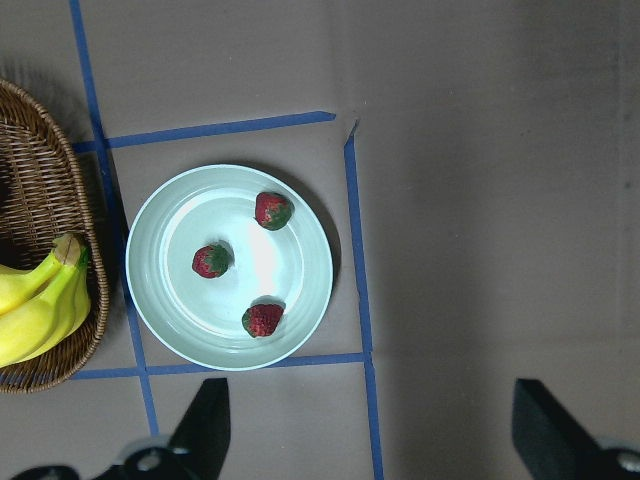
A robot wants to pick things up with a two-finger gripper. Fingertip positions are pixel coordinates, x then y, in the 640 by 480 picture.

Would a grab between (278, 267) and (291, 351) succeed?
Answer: No

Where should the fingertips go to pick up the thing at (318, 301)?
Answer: [[242, 298], [328, 322]]

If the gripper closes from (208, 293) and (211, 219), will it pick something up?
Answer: Yes

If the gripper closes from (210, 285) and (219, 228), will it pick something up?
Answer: Yes

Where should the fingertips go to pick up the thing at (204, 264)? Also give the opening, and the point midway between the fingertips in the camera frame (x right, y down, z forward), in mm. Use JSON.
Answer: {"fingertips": [[198, 236], [232, 279]], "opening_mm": 54, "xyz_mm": [-111, 18, 457]}

